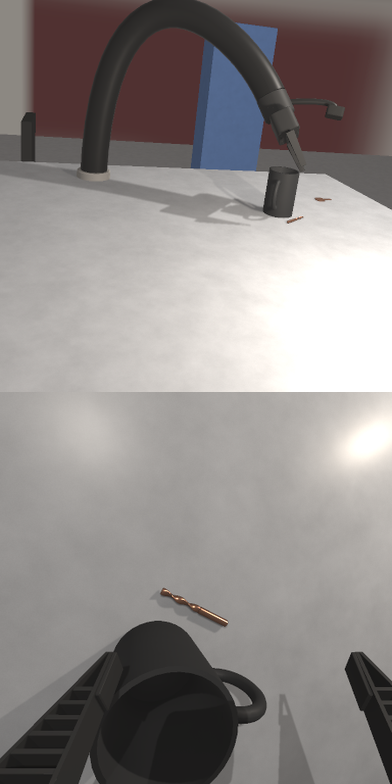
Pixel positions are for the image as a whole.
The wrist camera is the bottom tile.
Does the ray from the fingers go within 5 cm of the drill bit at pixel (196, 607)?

no

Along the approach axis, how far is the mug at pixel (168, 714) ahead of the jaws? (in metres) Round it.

Roughly 0.03 m.

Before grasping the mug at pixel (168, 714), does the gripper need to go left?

yes

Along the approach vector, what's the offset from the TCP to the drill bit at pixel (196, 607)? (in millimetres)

101 mm along the approach axis.

